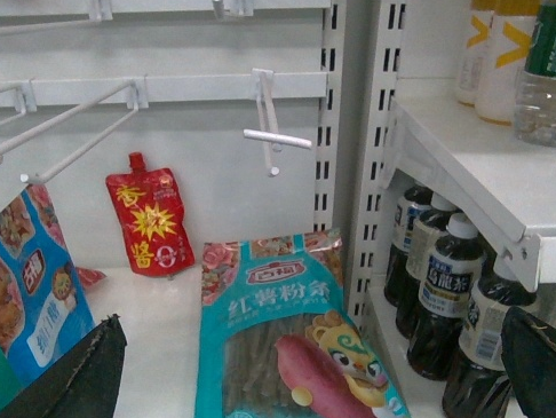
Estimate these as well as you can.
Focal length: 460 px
What distance separates the spot at pixel (445, 160) from the camera? A rough figure will do. Say it as you would aloud.
Answer: Forty-one centimetres.
What distance separates the spot at pixel (307, 241) from the camera? A rough figure will do. Say it as you would aloud.
Answer: Sixty-six centimetres.
What distance separates the spot at pixel (106, 1) from the camera? A rough figure will do. Say it as you would aloud.
Answer: Forty-nine centimetres.
What distance separates the spot at pixel (149, 368) from the camera? A rough figure will do. Say it as you would aloud.
Answer: Fifty centimetres.
What distance separates the spot at pixel (78, 283) from the camera? A rough figure will do. Say it as you would aloud.
Answer: Forty-five centimetres.
